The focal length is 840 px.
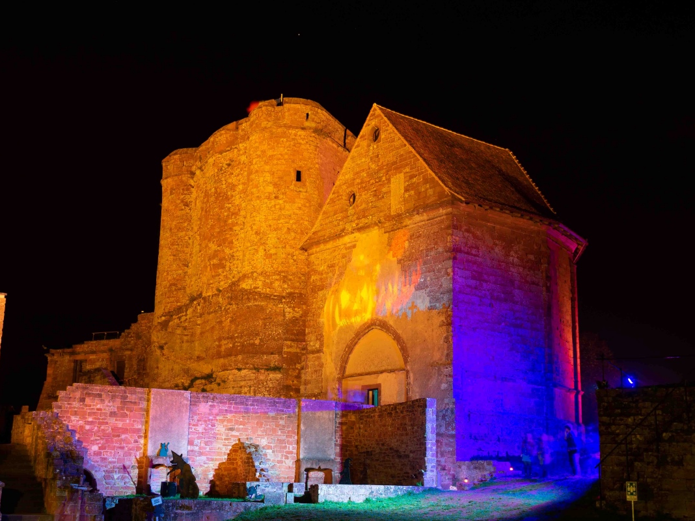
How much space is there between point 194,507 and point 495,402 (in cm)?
1039

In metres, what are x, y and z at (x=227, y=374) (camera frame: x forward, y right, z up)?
(31.18, -4.47, -4.26)

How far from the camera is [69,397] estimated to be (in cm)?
1986

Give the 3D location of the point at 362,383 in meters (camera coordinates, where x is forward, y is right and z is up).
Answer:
(27.10, 0.47, -3.97)

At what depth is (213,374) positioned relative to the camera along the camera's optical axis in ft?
105

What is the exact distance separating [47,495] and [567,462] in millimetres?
15804

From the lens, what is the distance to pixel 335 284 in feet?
95.5

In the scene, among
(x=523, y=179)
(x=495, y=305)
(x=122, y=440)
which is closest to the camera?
(x=122, y=440)

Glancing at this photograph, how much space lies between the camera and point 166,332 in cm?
3594

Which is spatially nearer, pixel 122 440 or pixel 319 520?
pixel 319 520

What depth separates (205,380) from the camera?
3228cm

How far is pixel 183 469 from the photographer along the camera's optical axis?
20.5 m

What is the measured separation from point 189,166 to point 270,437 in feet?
59.9

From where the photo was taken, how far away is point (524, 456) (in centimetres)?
2449

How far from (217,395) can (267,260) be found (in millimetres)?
9468

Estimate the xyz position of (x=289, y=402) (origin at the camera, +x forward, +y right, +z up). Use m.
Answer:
(23.62, -1.62, -3.99)

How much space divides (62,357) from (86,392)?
78.7 ft

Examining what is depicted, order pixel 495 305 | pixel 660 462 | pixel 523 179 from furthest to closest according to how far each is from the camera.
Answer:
pixel 523 179, pixel 495 305, pixel 660 462

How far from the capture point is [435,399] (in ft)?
74.1

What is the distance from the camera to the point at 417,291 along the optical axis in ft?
84.0

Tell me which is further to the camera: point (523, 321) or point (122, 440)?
point (523, 321)

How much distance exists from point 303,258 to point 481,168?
726 centimetres

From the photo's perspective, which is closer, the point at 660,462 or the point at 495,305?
the point at 660,462
